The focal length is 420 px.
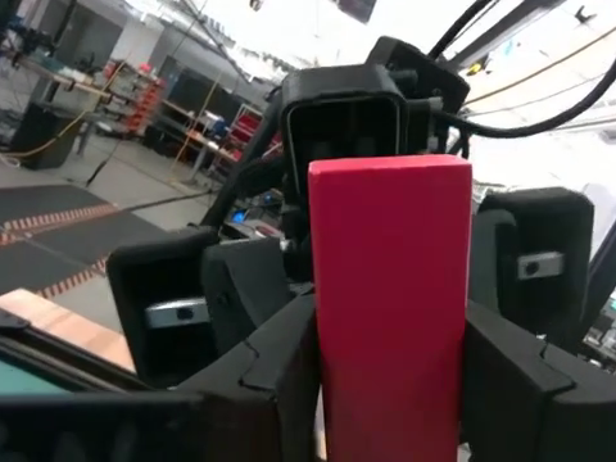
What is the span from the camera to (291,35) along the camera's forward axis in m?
5.022

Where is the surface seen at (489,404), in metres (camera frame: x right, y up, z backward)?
(0.033, -0.032, -0.073)

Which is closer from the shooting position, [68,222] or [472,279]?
[472,279]

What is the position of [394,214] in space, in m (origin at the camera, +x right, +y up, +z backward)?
(0.016, 0.003, -0.074)

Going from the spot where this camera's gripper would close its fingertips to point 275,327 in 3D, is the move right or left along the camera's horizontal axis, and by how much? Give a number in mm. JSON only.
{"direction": "left", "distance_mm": 26}

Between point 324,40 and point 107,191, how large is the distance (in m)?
2.871

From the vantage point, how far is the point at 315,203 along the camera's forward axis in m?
0.075

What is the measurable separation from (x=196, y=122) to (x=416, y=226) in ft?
18.289

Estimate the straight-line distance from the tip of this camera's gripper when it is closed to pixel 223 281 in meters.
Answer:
0.063

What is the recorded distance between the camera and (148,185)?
496.3cm

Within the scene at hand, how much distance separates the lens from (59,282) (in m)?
2.370

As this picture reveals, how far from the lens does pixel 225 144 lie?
5366mm

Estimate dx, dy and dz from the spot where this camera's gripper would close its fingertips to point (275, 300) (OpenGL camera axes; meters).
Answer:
(-0.031, -0.004, -0.034)

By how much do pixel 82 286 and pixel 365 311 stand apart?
2.696 meters

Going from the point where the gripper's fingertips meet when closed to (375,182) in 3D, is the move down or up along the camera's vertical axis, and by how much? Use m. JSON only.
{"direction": "up", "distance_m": 0.029}

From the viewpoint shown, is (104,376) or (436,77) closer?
(436,77)

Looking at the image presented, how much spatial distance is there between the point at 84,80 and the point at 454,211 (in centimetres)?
485.3

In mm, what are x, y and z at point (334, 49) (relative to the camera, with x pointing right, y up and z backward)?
(308, 2065, -4722)

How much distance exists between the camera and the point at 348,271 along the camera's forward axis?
0.078 m

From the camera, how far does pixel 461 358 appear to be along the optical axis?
8.4cm

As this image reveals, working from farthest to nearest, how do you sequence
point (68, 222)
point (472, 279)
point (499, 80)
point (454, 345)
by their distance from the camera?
point (499, 80) → point (68, 222) → point (472, 279) → point (454, 345)

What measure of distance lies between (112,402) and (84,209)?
3846 millimetres

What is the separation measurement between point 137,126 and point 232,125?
1139mm

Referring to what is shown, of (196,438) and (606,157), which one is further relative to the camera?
(606,157)

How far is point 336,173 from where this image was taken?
73 mm

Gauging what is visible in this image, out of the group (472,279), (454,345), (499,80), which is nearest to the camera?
(454,345)

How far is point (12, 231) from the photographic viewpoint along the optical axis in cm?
263.6
